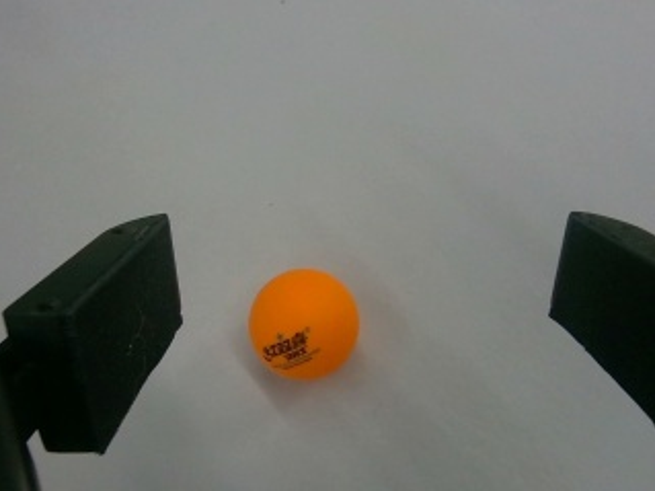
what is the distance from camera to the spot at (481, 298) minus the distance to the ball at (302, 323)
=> Roughly 4.5 centimeters.
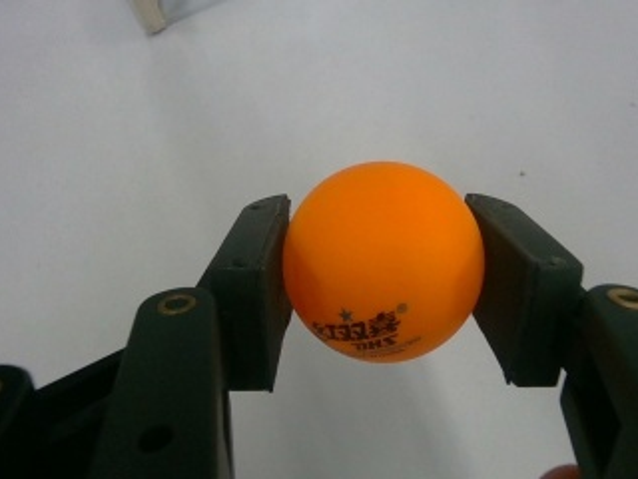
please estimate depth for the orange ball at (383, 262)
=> Roughly 8.2 centimeters.
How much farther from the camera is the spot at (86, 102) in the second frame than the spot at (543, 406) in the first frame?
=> 5.4 centimeters.
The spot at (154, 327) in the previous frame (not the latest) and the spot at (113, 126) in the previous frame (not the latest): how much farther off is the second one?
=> Roughly 14.5 centimeters.
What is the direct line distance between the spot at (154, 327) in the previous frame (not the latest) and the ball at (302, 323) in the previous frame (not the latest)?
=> Roughly 6.4 centimeters.
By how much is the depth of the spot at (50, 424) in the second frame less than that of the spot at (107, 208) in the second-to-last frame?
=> 14.2 centimeters.
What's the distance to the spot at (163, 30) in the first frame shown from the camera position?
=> Roughly 26.6 centimeters.
